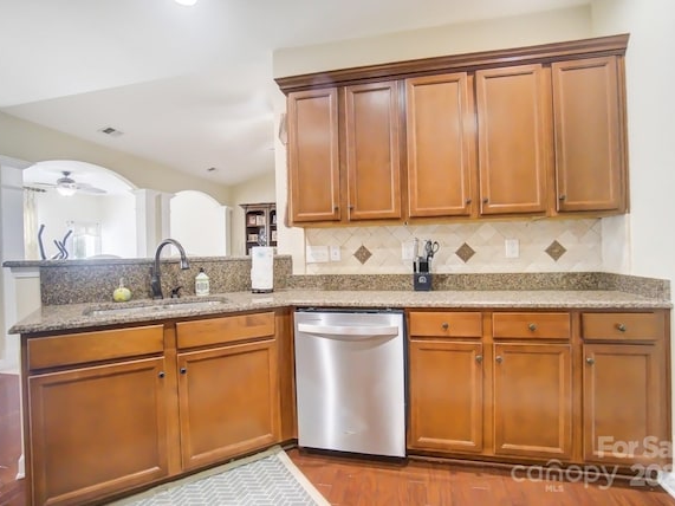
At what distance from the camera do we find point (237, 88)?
396 cm

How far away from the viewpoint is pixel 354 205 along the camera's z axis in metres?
2.35

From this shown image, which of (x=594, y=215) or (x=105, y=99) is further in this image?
(x=105, y=99)

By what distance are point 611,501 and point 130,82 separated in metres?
4.28

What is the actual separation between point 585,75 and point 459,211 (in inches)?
39.7

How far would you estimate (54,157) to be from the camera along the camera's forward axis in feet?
14.5

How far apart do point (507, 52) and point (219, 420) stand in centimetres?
258

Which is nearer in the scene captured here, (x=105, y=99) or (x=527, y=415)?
(x=527, y=415)

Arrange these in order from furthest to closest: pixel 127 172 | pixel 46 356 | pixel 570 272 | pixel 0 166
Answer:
pixel 127 172 > pixel 0 166 > pixel 570 272 > pixel 46 356

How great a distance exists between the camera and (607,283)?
2.23 metres

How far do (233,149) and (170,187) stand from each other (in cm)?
124

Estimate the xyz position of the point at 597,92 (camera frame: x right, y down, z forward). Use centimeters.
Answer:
(145, -89, 204)

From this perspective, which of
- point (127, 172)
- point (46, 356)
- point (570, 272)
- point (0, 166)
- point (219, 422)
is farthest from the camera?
point (127, 172)

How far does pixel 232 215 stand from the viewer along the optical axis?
8113mm

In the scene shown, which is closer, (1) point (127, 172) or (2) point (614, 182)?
(2) point (614, 182)

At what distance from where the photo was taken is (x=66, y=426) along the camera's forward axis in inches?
63.9

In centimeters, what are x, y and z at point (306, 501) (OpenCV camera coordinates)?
(-14, 116, 172)

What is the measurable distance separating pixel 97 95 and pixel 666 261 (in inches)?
189

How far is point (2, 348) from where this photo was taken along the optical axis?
12.9 ft

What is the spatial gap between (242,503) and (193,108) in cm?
405

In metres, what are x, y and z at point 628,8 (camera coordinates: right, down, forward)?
(1.58, -1.33, 1.99)

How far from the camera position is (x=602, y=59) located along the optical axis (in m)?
2.03

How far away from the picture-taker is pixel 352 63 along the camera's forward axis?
2.65 meters
